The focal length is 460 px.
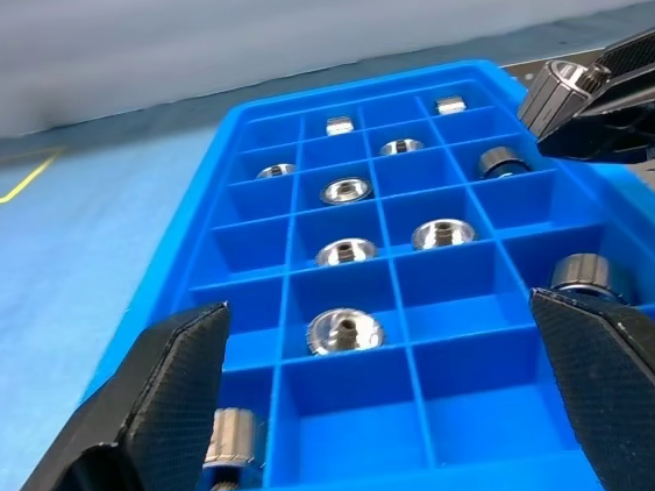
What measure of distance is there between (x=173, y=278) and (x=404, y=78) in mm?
268

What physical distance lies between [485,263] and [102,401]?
0.612 ft

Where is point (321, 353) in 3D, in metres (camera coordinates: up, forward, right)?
(-0.045, 0.189, -0.002)

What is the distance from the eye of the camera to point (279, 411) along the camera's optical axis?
161 mm

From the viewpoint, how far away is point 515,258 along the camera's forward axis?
0.706ft

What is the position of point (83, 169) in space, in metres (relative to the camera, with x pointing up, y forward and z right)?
(0.082, 0.495, -0.262)

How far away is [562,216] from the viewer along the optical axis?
0.814ft

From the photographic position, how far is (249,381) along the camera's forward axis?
17.5 centimetres

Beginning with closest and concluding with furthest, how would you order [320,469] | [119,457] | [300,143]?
1. [119,457]
2. [320,469]
3. [300,143]

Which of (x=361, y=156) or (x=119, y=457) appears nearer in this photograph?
(x=119, y=457)

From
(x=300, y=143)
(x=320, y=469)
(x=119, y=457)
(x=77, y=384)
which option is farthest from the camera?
(x=300, y=143)

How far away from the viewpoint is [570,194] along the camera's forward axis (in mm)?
235

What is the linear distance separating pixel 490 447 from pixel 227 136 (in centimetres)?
25.7

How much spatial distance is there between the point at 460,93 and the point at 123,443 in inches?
14.75

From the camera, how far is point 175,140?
52.0 cm

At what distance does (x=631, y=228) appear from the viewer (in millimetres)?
187

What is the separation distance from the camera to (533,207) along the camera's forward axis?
0.26m

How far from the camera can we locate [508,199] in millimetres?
257

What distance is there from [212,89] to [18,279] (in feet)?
1.35

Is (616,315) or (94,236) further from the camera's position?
(94,236)

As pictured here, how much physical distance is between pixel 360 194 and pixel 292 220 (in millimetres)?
51

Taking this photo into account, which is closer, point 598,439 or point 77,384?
point 598,439

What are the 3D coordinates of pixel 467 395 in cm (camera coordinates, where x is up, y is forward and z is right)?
(-6.1, 18.4, 5.7)
